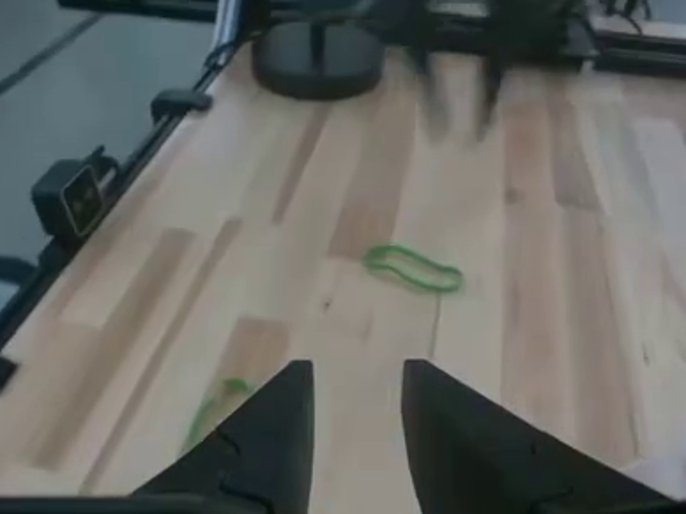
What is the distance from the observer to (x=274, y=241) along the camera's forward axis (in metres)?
0.456

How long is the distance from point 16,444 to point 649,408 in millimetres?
380

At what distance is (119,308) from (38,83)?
8.297ft

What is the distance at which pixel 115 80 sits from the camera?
99.90 inches

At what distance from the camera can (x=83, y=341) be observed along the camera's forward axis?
0.369m

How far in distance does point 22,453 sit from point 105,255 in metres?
0.167

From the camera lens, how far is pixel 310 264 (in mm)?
438

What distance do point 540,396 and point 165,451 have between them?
0.230 m

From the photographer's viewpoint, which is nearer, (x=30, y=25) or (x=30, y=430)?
(x=30, y=430)

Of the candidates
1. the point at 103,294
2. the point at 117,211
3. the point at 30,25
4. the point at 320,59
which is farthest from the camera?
the point at 30,25

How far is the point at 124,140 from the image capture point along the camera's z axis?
0.553 meters

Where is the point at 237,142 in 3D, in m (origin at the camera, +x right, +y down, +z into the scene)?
(-0.103, -0.111, 0.559)

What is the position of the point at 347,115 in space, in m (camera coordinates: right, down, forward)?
(0.004, -0.146, 0.606)

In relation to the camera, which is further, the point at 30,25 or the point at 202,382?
the point at 30,25

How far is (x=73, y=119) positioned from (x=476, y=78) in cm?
205.8

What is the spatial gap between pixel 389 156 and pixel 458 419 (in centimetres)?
49.0

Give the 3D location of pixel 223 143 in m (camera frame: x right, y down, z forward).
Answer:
(-0.116, -0.109, 0.555)

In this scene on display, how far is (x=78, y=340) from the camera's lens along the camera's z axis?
0.370 meters

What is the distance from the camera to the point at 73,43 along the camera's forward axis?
2.796m

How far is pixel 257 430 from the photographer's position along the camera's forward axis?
0.073m

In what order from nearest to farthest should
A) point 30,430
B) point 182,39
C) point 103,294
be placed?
point 30,430 → point 103,294 → point 182,39

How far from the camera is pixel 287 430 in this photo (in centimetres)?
7.4

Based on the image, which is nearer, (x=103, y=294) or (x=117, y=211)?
(x=103, y=294)
